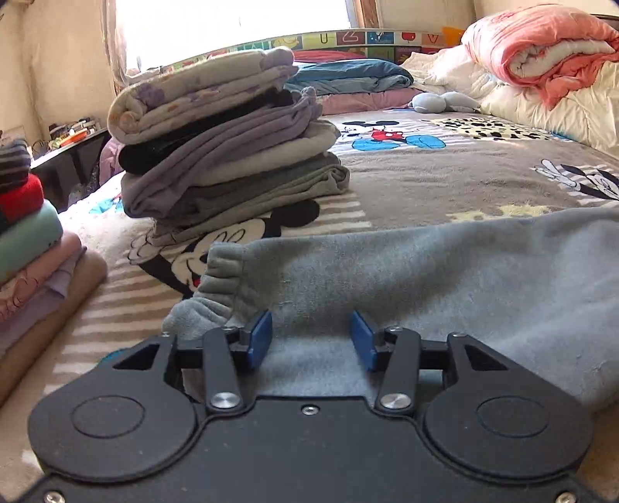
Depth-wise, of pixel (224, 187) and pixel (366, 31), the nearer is pixel (224, 187).
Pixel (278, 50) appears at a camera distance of 0.30 meters.
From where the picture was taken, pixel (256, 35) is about 1.24 meters away.
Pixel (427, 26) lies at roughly 1.23 meters from the camera.
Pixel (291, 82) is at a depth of 0.96 meters.
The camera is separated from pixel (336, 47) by 1.25 meters.
